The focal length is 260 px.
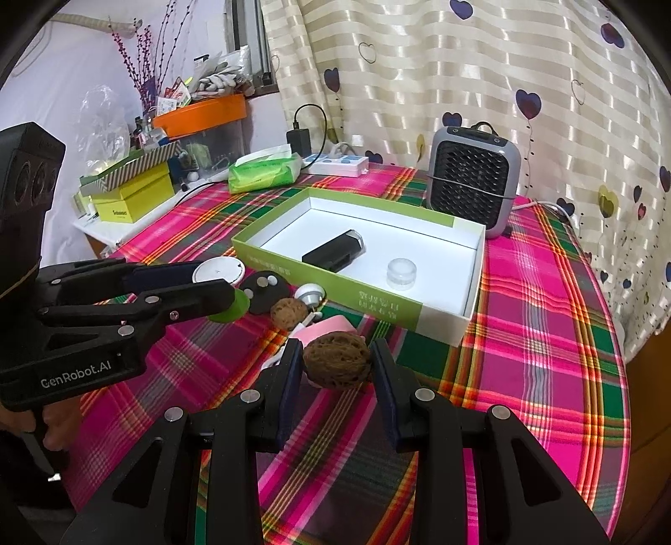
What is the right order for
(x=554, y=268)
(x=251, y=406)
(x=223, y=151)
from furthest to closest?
(x=223, y=151) > (x=554, y=268) > (x=251, y=406)

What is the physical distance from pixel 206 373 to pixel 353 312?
0.134 meters

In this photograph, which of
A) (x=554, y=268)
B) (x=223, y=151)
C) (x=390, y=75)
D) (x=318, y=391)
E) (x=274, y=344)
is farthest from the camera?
(x=223, y=151)

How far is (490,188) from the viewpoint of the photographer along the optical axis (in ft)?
0.819

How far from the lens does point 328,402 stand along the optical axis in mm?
161

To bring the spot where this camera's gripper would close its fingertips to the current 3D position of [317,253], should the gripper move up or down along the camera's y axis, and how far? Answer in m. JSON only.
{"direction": "up", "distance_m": 0.063}

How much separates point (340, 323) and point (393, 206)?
17.7 cm

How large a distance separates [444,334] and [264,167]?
0.427 m

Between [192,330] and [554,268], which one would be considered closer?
[192,330]

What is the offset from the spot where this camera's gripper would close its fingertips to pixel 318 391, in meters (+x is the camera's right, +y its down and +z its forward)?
(-0.012, 0.040, 0.038)

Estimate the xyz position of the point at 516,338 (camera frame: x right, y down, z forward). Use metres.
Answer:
(0.158, 0.049, 0.180)

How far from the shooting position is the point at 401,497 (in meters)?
0.107

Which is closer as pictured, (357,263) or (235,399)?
(235,399)

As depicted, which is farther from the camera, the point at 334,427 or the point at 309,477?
the point at 334,427

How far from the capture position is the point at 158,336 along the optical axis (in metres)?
0.093

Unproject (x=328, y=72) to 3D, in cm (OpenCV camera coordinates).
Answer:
(-1.3, -48.1, 45.0)

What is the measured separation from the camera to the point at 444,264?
0.840ft

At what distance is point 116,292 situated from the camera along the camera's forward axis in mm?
120

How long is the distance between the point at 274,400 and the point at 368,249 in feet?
0.749

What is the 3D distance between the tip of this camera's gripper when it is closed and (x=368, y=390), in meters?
0.057

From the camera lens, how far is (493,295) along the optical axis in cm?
21.9

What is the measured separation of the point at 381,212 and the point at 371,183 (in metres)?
0.163

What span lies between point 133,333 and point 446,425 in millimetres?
107

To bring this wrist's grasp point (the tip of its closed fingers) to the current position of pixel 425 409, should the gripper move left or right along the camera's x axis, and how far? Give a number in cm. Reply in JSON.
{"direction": "right", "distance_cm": 2.7}

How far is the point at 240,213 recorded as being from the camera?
386 millimetres

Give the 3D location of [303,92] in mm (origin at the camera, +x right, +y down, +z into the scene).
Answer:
(-73, -451, 494)

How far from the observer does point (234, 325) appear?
0.215 metres
